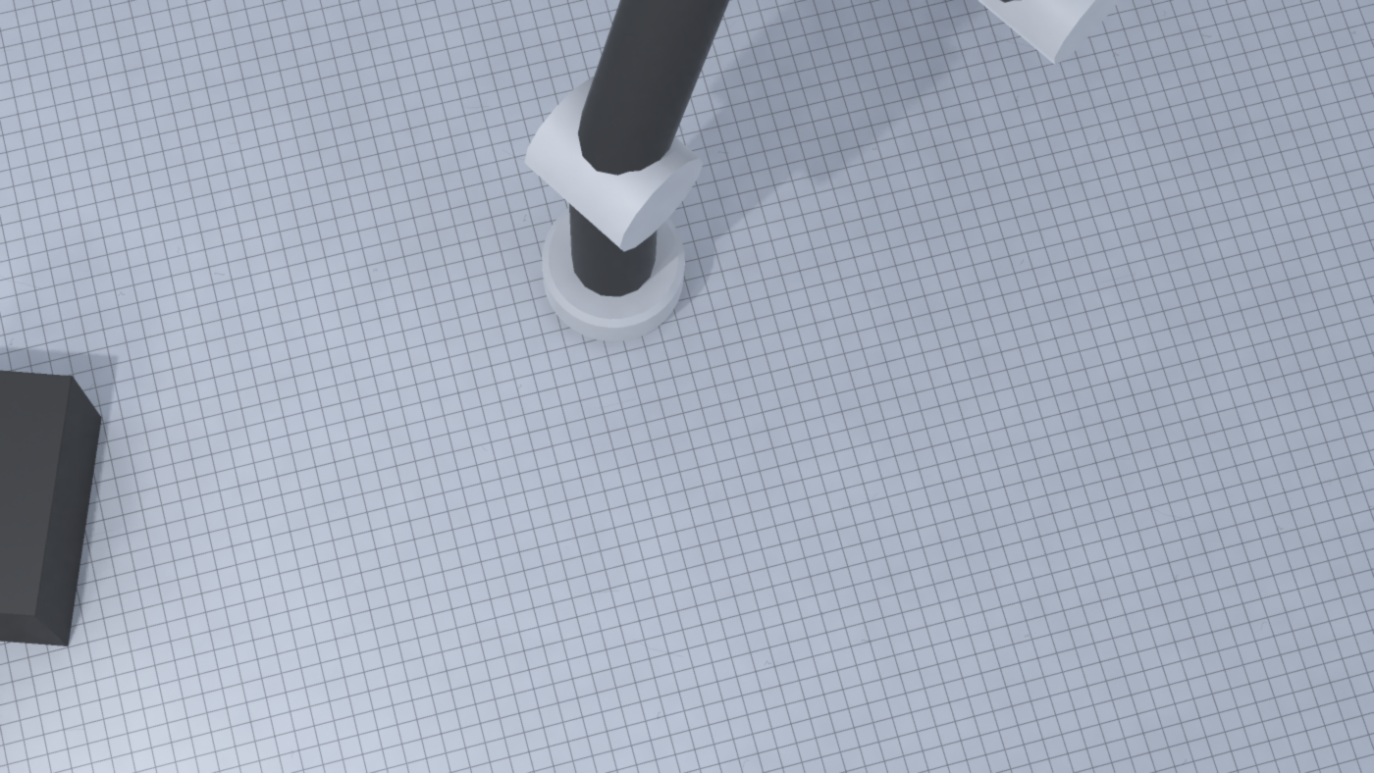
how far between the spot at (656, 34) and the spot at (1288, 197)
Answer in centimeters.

52

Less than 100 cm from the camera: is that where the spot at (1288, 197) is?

No

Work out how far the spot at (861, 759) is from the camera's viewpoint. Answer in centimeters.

144

